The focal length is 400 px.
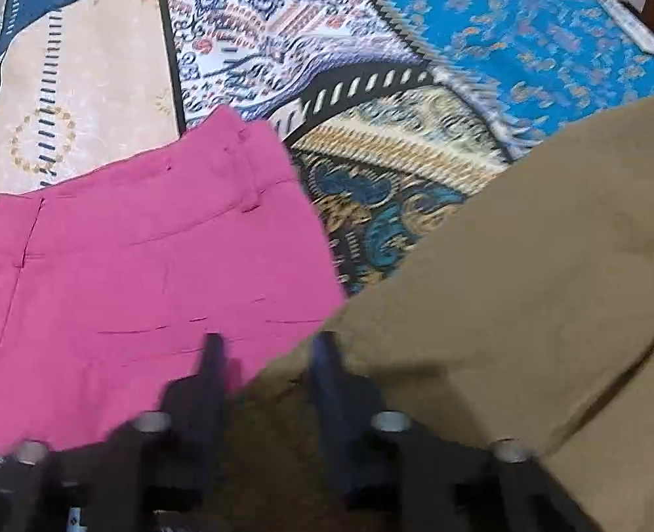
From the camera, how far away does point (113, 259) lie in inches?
7.37

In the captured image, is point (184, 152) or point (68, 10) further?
point (68, 10)

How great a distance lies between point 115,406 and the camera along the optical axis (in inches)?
6.20

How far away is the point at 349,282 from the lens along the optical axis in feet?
0.537

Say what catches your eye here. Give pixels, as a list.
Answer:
- olive-khaki pants (561, 281)

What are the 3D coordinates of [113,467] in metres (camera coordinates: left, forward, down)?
(0.038, 0.061, 0.039)

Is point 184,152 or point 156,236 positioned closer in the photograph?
point 156,236

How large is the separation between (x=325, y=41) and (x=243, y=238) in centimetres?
15.2

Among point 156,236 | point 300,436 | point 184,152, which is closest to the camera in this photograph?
point 300,436

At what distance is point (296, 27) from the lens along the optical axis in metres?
0.254

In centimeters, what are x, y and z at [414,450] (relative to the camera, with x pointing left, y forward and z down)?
(-1.8, 7.3, 3.6)

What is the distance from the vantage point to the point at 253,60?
238 mm

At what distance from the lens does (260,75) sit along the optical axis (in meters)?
0.238

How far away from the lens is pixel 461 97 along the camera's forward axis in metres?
0.185

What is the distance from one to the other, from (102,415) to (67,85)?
0.236 meters

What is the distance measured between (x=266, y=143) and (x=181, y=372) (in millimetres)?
114

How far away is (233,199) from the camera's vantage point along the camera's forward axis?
185 mm

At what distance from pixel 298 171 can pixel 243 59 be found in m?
0.108
